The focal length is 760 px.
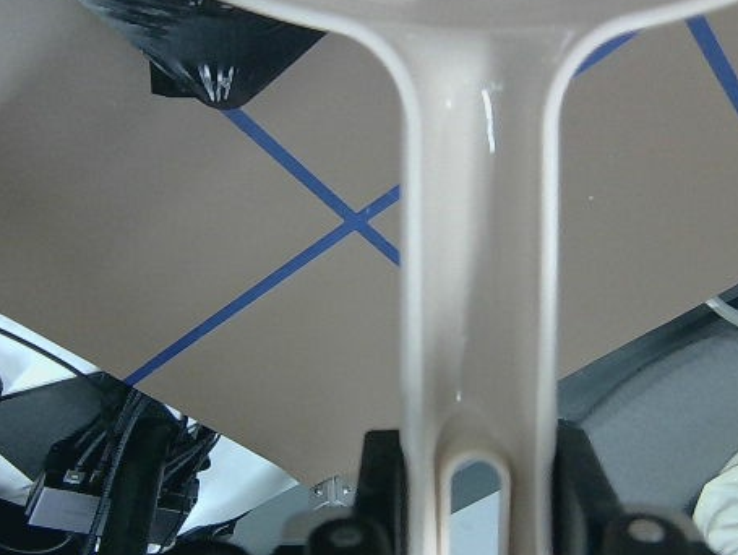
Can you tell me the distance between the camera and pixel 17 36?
1.360 feet

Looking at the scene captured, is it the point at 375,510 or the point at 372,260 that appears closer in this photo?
the point at 375,510

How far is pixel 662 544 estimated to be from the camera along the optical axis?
0.104 m

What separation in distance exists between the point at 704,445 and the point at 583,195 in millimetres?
1068

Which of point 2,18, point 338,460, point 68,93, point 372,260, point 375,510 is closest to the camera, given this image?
point 375,510

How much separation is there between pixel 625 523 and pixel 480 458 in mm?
39

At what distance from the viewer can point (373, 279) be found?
54.0 centimetres

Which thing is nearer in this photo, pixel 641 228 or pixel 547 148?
pixel 547 148

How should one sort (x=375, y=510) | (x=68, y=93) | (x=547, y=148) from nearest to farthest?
(x=375, y=510) → (x=547, y=148) → (x=68, y=93)

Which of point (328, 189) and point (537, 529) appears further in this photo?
point (328, 189)

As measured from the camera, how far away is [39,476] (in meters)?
0.750

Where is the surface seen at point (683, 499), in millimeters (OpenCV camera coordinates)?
(637, 449, 1488)

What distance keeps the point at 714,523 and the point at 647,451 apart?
9.54 inches

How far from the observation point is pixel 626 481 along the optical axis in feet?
4.669

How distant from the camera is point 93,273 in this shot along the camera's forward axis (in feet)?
1.722

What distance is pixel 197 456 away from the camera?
0.750m

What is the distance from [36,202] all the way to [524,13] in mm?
400

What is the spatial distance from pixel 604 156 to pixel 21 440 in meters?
0.600

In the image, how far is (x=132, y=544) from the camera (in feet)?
2.130

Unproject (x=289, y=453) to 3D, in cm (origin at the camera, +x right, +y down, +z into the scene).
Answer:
(-6.9, 15.5, 67.1)

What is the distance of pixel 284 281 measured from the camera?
53.7 cm

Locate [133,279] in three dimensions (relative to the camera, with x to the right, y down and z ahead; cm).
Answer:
(-16.0, 0.2, 53.1)

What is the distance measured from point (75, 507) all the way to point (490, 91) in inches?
27.60
